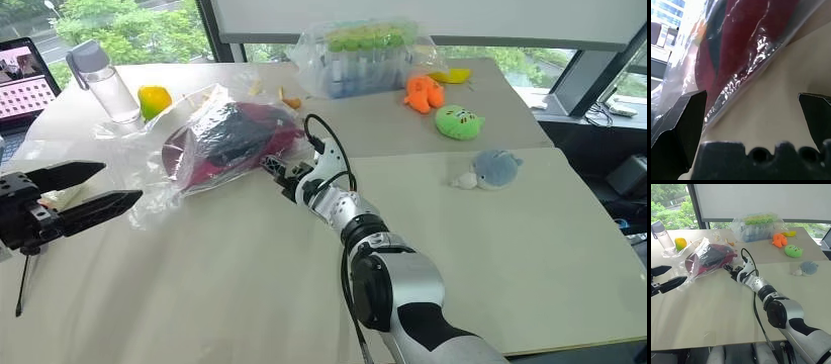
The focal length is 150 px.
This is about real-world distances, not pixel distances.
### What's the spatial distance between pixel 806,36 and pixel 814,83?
The distance is about 3.5 cm.

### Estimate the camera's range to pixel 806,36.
Roughly 11.0 cm from the viewpoint.

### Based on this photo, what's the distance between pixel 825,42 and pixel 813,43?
They're about 0.8 cm apart.

